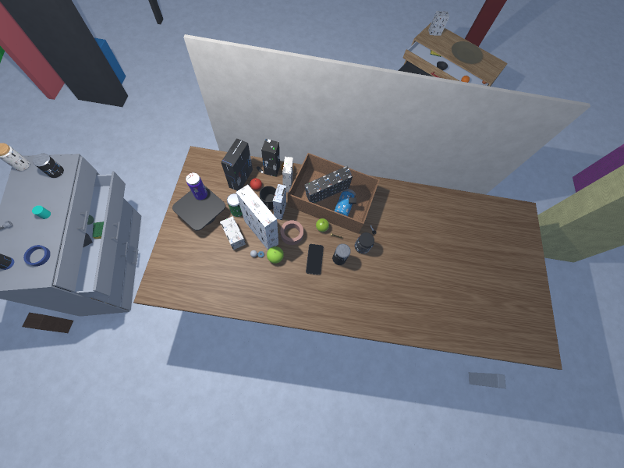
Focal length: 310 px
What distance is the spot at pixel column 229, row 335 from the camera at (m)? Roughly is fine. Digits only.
2.0
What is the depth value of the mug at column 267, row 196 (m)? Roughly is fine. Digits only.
1.6
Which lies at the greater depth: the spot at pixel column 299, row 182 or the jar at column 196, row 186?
spot at pixel column 299, row 182
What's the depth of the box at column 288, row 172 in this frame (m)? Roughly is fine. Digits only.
1.4
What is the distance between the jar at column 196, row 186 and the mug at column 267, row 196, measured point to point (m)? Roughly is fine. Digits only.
0.4
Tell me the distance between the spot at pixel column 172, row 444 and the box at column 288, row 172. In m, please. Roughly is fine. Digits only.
1.7
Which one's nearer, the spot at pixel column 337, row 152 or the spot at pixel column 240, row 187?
spot at pixel column 240, row 187
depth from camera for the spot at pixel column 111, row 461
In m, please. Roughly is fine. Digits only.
1.7
